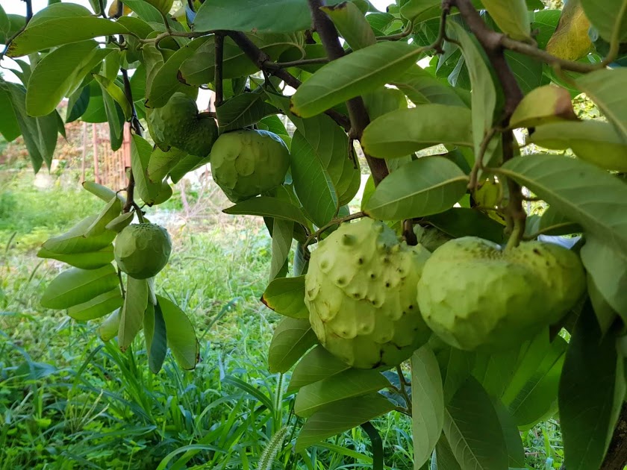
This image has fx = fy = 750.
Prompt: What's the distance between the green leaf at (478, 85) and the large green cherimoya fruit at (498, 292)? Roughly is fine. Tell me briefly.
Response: Roughly 6 inches in a straight line.

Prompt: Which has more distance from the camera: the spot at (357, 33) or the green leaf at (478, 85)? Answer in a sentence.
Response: The spot at (357, 33) is deeper.

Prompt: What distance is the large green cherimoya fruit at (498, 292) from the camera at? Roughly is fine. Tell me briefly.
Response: Estimated at 21 inches.

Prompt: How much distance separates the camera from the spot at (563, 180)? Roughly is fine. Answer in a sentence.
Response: It's 20 inches away.

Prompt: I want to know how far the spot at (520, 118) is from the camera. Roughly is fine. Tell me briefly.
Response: Around 20 inches.

